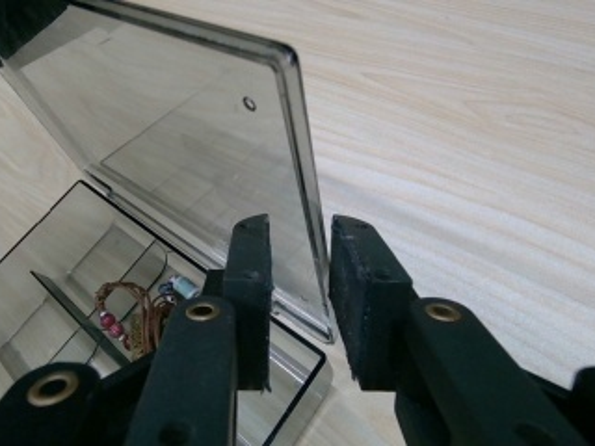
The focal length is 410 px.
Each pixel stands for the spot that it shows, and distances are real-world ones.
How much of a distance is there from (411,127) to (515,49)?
9.0 centimetres

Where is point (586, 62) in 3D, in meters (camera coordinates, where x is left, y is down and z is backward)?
(-0.174, -0.098, -0.258)

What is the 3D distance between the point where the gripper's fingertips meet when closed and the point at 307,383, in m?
0.068

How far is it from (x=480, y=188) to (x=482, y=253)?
0.131 feet

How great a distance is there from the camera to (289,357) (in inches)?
8.00

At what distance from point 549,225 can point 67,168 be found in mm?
331

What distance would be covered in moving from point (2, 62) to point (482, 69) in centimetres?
27.6

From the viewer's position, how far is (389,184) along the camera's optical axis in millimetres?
243

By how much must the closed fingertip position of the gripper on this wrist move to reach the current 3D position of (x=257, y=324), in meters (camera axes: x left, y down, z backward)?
(0.007, 0.012, 0.039)

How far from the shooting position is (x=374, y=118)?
0.271 metres

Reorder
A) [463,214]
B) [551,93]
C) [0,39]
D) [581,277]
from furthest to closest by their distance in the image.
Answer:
1. [551,93]
2. [463,214]
3. [581,277]
4. [0,39]

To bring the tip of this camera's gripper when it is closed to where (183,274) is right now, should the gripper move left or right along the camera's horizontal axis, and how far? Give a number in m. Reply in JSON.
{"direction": "left", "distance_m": 0.068}

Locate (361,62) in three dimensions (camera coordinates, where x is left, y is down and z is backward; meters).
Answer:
(-0.046, -0.118, -0.300)

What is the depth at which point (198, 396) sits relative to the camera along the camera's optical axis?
0.167 feet

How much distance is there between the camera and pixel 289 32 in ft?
1.104

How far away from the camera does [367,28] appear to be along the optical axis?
0.317 m

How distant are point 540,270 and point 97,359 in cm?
23.7

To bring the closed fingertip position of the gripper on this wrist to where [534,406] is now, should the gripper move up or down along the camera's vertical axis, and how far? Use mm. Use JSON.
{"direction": "down", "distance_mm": 17}

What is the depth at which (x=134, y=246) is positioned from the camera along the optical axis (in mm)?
257

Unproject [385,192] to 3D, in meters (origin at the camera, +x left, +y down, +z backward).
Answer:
(-0.051, -0.018, -0.241)

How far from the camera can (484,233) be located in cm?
21.7

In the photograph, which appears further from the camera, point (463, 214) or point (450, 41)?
point (450, 41)

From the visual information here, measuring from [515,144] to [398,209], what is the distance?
3.04 inches

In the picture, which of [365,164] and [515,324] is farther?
[365,164]

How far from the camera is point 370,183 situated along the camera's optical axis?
0.810 ft

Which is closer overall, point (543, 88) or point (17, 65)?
point (17, 65)

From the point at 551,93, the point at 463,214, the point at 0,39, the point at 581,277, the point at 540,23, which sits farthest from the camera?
the point at 540,23
